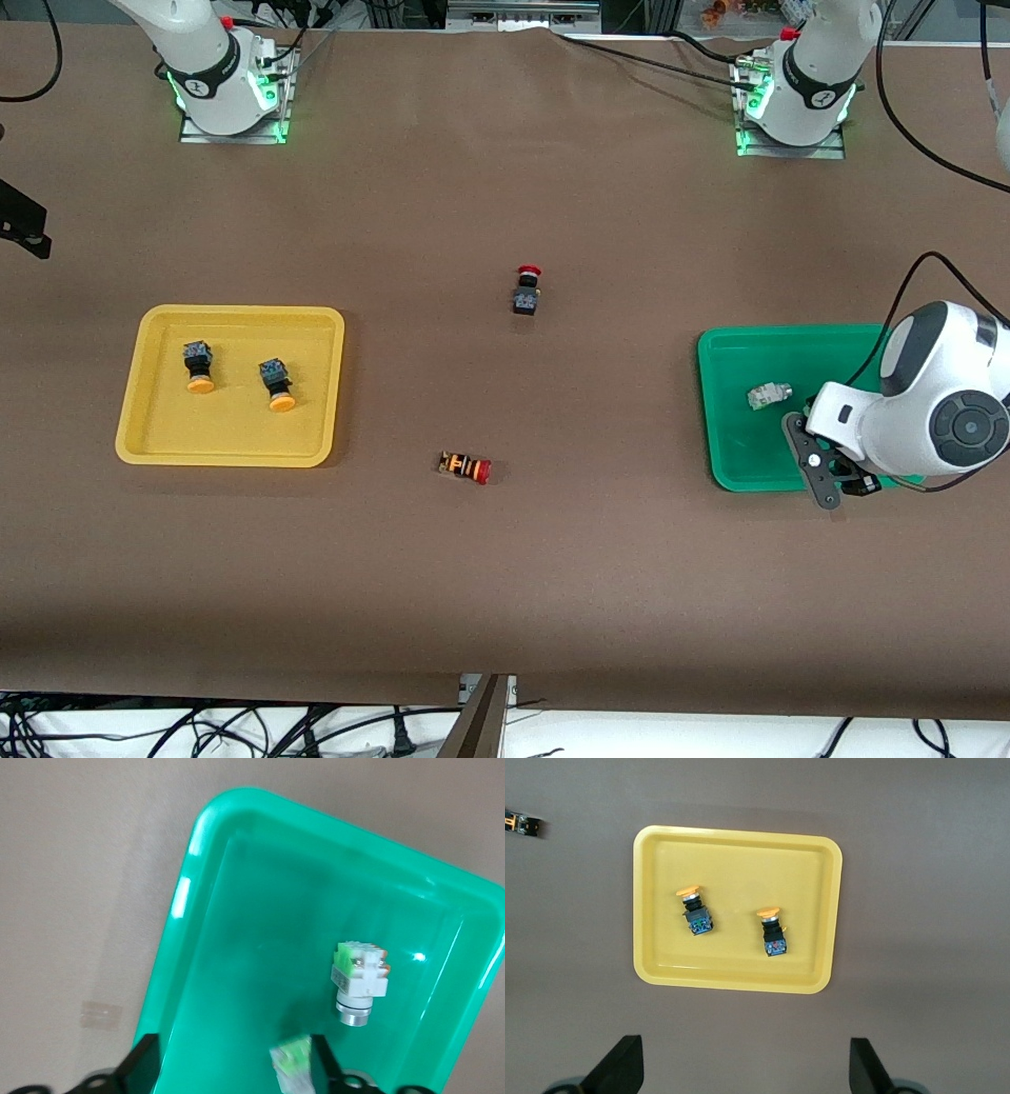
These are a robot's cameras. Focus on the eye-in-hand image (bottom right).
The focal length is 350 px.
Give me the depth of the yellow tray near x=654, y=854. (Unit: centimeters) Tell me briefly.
I'd say 58.7 cm.

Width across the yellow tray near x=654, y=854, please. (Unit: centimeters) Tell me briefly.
33.7 cm, roughly.

